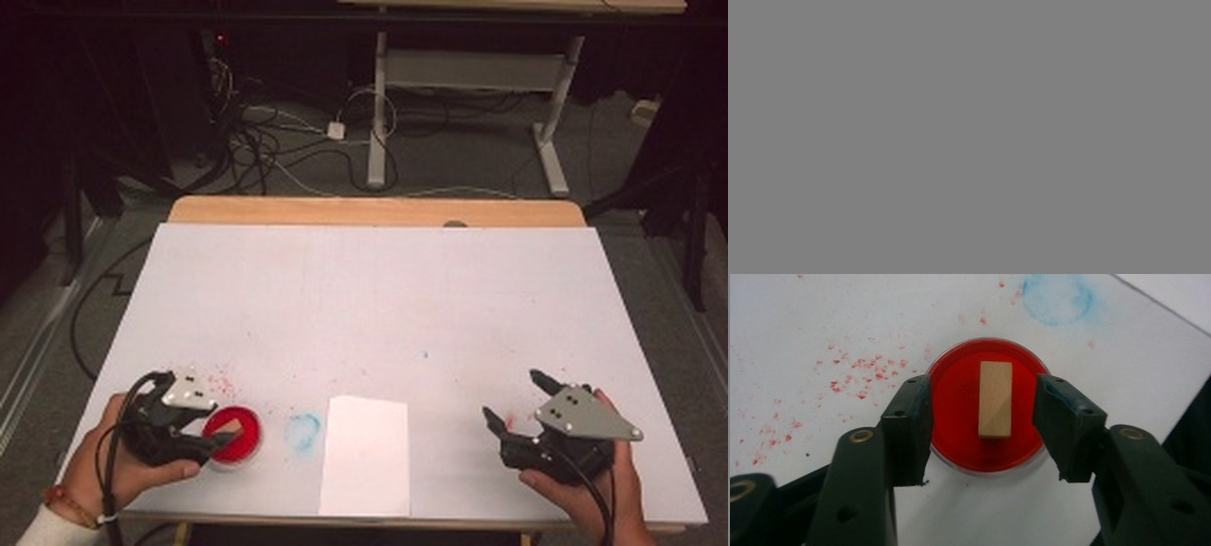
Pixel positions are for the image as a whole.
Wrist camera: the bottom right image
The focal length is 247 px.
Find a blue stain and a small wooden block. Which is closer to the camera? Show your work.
Blue stain: at (1058, 299), depth ≈ 16.2 cm
Small wooden block: at (997, 400), depth ≈ 11.0 cm
Compare the depths: 11.0 < 16.2
Answer: small wooden block
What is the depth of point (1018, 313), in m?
0.162
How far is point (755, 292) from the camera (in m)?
0.175
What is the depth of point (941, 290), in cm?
16.8
